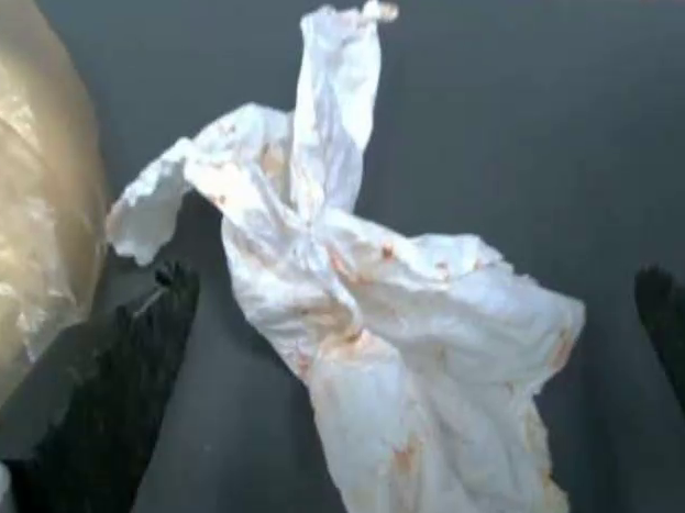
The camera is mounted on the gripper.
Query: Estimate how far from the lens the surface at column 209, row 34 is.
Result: Roughly 0.21 m from the viewpoint.
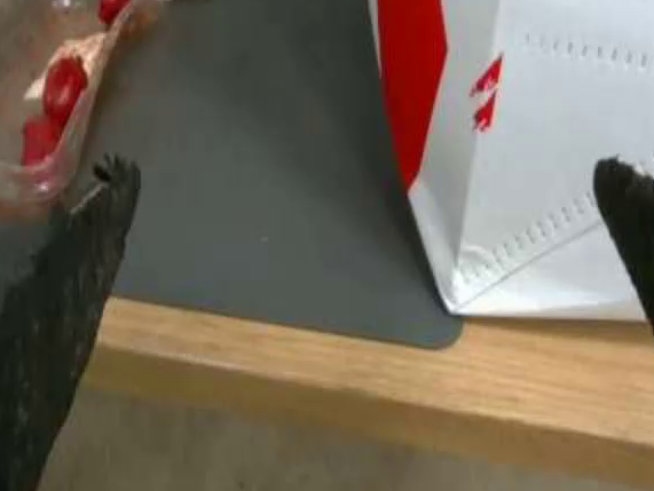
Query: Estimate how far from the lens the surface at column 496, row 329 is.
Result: Roughly 0.25 m from the viewpoint.
